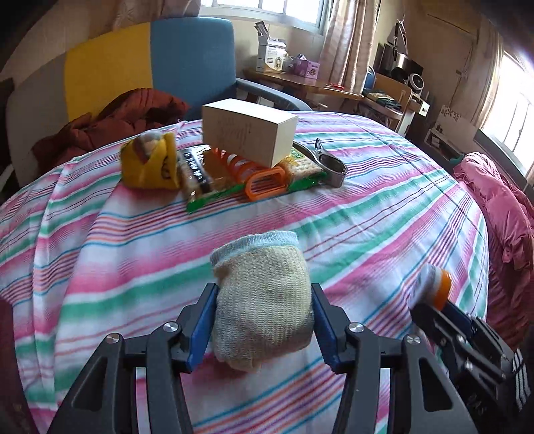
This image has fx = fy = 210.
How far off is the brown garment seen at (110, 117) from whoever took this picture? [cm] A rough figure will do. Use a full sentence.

Along the camera's viewing axis, the brown garment seen at (110, 117) is 35 cm out.

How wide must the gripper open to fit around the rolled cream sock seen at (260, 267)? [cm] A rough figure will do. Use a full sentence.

The width of the rolled cream sock seen at (260, 267) is 5 cm.

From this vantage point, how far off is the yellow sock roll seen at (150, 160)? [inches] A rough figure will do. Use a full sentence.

Measured from the camera, the yellow sock roll seen at (150, 160) is 7 in away.

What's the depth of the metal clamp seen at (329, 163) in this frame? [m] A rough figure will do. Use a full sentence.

The metal clamp seen at (329, 163) lies at roughly 0.25 m from the camera.

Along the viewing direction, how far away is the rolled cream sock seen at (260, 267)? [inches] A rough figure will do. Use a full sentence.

The distance between the lens and the rolled cream sock seen at (260, 267) is 4 in.

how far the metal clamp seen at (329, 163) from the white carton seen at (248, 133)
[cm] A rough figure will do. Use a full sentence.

The actual distance between the metal clamp seen at (329, 163) and the white carton seen at (248, 133) is close to 12 cm.

